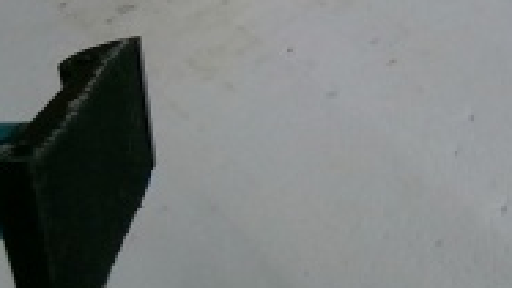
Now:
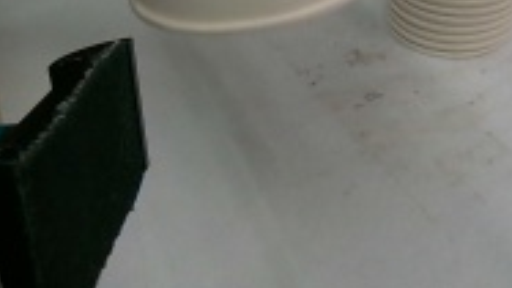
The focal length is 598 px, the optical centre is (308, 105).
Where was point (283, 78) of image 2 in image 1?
[31, 3]
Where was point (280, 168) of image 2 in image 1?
[27, 91]
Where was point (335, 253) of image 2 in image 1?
hidden
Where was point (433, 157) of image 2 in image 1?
[187, 58]
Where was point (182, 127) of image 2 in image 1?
out of view
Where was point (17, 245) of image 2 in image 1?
on the gripper
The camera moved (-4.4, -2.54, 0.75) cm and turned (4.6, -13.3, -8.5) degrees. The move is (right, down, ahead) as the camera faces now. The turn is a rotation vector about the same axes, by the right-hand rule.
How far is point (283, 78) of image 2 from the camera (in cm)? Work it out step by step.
Match in image 1: (31, 3)
Lens distortion: small
With the camera's turn undone = (31, 3) rotated by (-4.6, 13.3, 8.5) degrees = (200, 31)
Parallax in x = 200 - 283 = -83 px
Pixels from centre = 200 - 308 = -108 px
Depth = (focal length * move right - pixels from centre * move ahead) / parallax = (598 * (-4.4) - (-108) * 0.75) / (-83) = (-2631.2 - (-81)) / (-83) = -2550.2 / (-83) = 30.7 cm
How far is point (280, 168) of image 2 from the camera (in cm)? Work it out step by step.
Match in image 1: (27, 91)
Lens distortion: small
With the camera's turn undone = (27, 91) rotated by (-4.6, 13.3, 8.5) degrees = (183, 110)
Parallax in x = 183 - 280 = -97 px
Pixels from centre = 183 - 308 = -125 px
Depth = (focal length * move right - pixels from centre * move ahead) / parallax = (598 * (-4.4) - (-125) * 0.75) / (-97) = (-2631.2 - (-93.75)) / (-97) = -2537.45 / (-97) = 26.2 cm
